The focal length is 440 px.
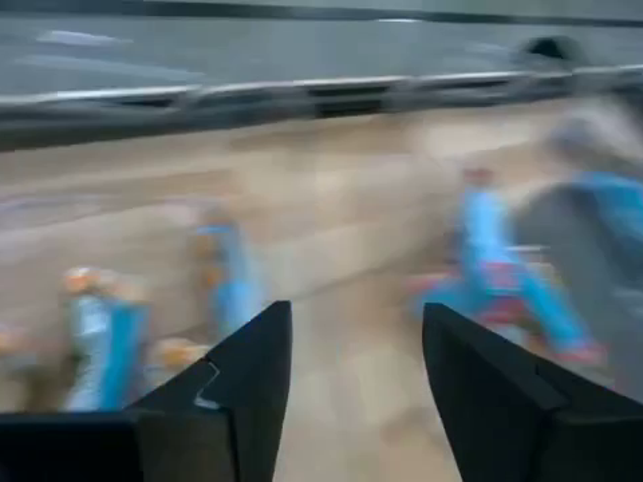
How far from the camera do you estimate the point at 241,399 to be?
62 mm

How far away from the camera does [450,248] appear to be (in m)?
0.347

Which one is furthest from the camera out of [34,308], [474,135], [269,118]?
[474,135]

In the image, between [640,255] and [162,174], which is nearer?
[162,174]

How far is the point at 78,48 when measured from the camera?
30.2 centimetres

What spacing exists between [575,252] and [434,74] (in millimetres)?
218

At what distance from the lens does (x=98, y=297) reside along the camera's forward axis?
8.66 inches

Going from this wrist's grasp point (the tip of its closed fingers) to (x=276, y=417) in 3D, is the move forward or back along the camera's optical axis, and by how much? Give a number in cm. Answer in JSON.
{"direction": "back", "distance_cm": 2.4}

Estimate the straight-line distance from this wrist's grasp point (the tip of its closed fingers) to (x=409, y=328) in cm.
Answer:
20.2

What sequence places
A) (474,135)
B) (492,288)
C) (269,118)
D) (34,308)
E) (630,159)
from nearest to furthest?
(34,308) → (492,288) → (269,118) → (474,135) → (630,159)

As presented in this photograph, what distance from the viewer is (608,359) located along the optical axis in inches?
13.95

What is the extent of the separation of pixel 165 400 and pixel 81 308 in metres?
0.181

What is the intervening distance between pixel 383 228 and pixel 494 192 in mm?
133

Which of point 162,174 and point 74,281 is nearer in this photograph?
point 74,281

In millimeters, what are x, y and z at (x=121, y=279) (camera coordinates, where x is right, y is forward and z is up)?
(-115, 247, -22)

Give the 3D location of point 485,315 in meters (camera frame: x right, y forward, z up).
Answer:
(0.103, 0.272, -0.047)

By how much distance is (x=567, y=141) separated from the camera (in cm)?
47.9

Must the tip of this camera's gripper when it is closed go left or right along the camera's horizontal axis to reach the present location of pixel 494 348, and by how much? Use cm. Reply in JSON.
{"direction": "right", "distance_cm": 2.2}

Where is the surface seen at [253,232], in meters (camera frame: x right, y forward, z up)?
(-0.045, 0.291, 0.006)

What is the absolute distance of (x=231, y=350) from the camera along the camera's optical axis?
0.253ft

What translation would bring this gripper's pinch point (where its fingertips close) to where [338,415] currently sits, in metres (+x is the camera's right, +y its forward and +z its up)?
(0.000, 0.147, -0.084)

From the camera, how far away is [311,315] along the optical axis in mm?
279

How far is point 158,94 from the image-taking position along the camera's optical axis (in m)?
0.295

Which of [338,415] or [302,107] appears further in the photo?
[302,107]

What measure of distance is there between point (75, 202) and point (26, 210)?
0.026 meters

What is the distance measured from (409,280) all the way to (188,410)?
10.79 inches

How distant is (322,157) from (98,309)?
198 mm
